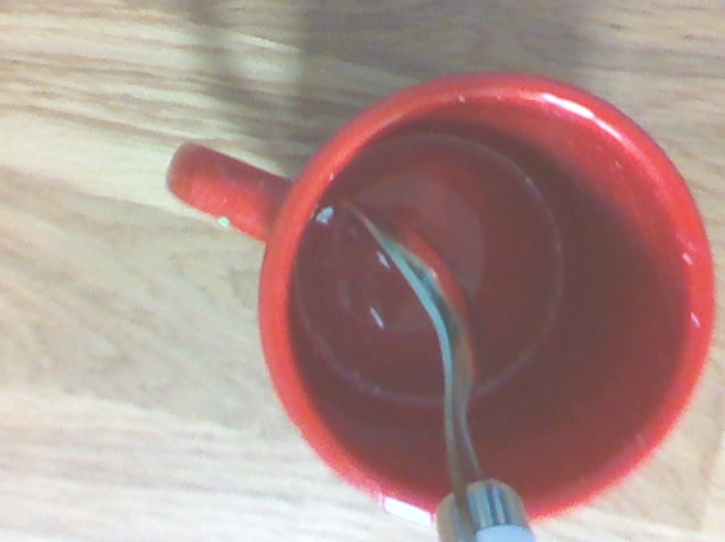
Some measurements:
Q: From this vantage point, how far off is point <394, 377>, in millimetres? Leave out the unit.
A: 282
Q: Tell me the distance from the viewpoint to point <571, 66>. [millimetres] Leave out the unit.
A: 291
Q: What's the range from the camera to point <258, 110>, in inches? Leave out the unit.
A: 11.2
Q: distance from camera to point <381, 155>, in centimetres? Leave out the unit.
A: 27.5
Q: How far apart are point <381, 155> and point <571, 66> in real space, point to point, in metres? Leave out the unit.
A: 0.056
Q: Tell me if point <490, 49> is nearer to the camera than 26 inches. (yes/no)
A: yes
